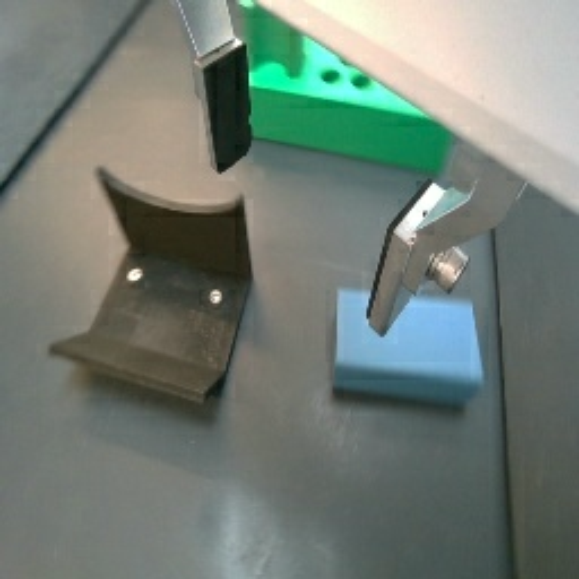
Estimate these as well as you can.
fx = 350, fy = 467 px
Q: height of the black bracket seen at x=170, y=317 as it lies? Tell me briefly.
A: The black bracket seen at x=170, y=317 stands 0.062 meters high.
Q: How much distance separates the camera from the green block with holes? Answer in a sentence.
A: The green block with holes sits 0.352 meters from the camera.
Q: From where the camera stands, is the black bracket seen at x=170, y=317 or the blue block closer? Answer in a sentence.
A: Between the black bracket seen at x=170, y=317 and the blue block, the one more in the foreground is the blue block.
